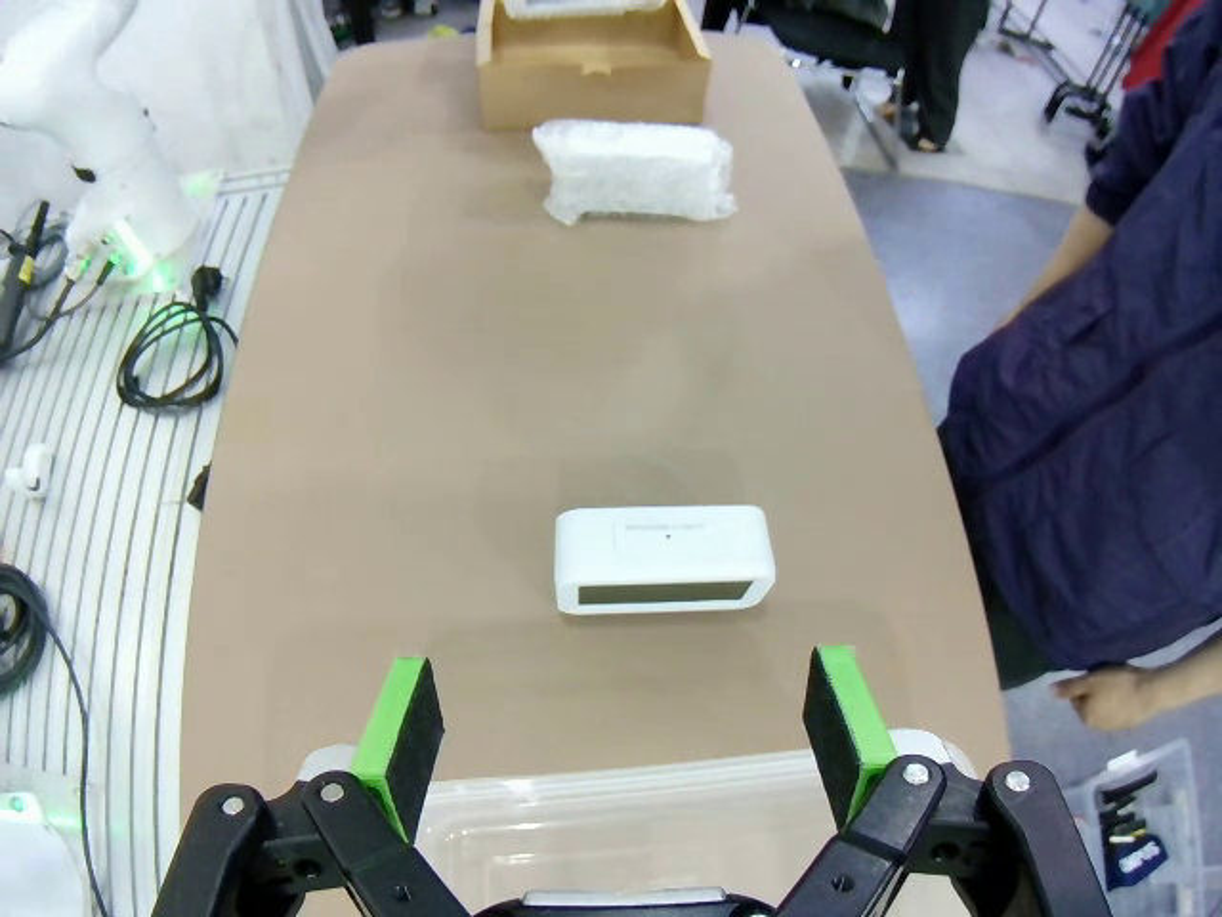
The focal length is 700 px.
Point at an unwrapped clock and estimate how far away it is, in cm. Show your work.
Position in the image: (667, 558)
Edge pixels: (554, 562), (773, 558)
Size in the image = sqrt((773 - 554)**2 + (562 - 558)**2) = 219 px
True size ~ 13.2 cm
Depth = focal length * true size / size in the image = 700 * 13.2 / 219 = 42.2 cm
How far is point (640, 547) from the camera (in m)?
0.411
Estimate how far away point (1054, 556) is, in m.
0.531
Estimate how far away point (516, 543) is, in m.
0.483
